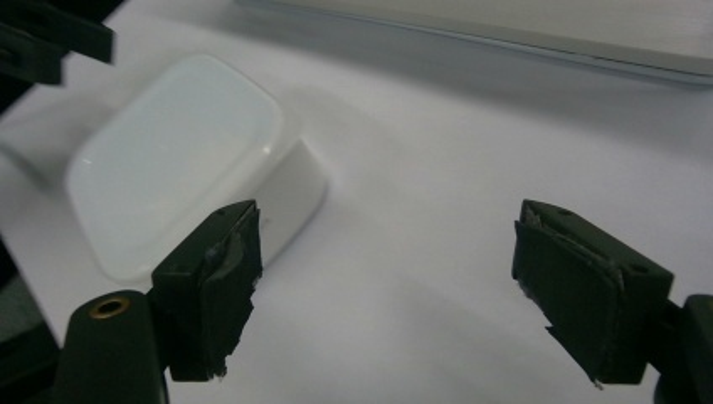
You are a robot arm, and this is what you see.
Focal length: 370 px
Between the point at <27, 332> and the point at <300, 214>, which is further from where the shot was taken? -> The point at <27, 332>
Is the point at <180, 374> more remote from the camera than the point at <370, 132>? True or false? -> False
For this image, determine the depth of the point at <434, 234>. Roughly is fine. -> Approx. 19 centimeters
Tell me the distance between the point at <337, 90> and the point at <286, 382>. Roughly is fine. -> Approx. 19 centimeters
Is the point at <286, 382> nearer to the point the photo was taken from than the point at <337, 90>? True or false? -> True
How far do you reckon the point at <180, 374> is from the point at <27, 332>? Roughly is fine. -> Approx. 27 centimeters
